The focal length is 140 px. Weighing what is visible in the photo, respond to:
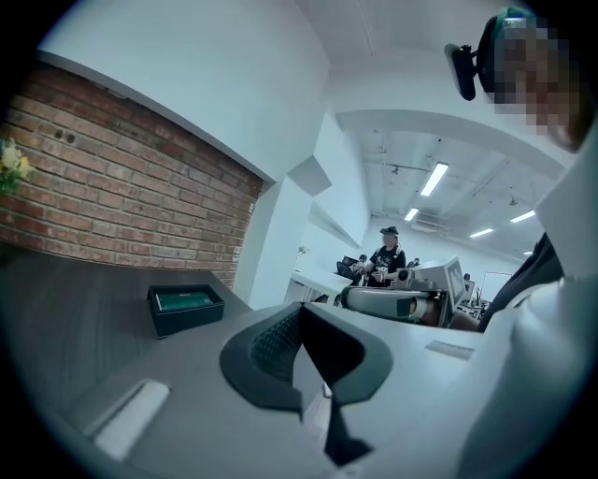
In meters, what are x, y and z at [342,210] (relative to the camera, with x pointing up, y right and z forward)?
(0.410, 0.633, 2.080)

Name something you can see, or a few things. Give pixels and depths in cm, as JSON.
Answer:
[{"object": "container", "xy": [182, 321], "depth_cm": 27.0}]

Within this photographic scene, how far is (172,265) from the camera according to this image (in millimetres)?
565

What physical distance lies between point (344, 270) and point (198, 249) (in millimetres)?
2266

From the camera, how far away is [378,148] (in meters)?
2.060

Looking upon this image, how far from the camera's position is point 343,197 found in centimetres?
199.3

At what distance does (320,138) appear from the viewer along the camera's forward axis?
800mm

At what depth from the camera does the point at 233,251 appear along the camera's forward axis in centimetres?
87.6

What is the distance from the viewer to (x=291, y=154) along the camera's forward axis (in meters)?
0.846

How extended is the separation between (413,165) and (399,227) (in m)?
3.506

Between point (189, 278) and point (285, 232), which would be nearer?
point (189, 278)

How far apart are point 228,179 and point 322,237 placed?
63.90 inches

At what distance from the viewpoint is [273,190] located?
2.883ft

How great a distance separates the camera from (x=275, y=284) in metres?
1.032

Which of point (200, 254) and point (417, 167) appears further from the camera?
point (417, 167)

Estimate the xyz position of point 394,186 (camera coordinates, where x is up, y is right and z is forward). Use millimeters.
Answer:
(1349, 2468, 3193)

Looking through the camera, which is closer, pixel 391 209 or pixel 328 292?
pixel 328 292

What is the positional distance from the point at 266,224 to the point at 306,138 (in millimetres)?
613
